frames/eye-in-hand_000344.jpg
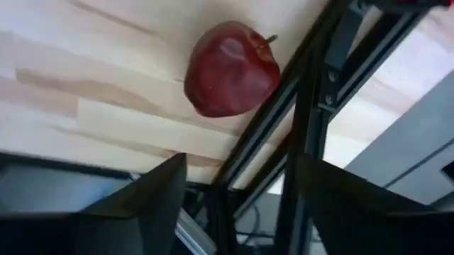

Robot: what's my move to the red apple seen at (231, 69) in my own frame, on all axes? Left by 0.007 m, up by 0.036 m and forward by 0.064 m
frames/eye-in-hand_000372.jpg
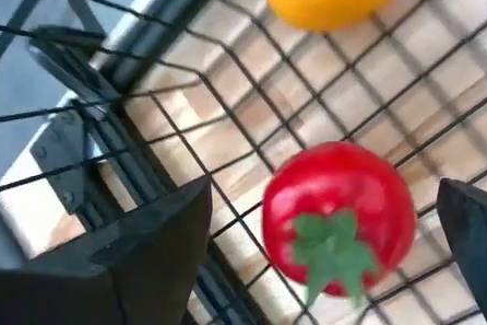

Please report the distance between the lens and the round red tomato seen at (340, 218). 0.139 m
